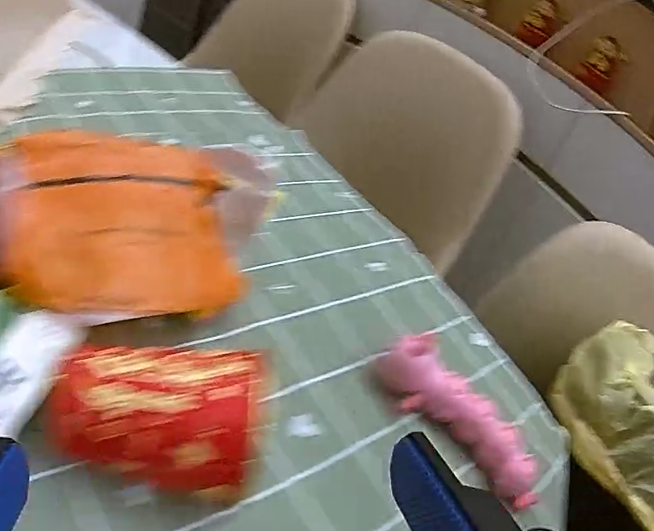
larger camera distance pixel (335, 321) or pixel (491, 251): pixel (491, 251)
camera-to-pixel (191, 258) distance: 258 millimetres
direct distance pixel (335, 321)–pixel (254, 151): 219 millimetres
pixel (567, 367) z distance from camera: 427 millimetres
pixel (254, 151) depth estimate: 482 millimetres
farther of pixel (254, 117) and pixel (52, 311): pixel (254, 117)
